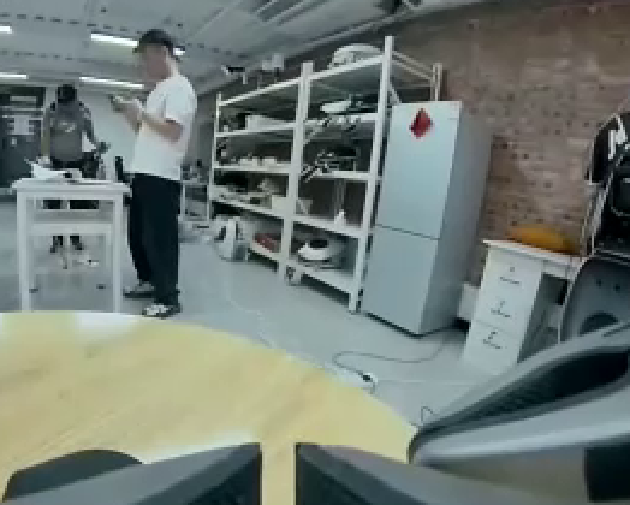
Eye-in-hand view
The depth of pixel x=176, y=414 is 0.25m.
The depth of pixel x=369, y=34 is 3.37m.
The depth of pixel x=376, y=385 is 1.77m.
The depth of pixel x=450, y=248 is 2.41m.
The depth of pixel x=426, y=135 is 2.28m.
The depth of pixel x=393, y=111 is 2.44m.
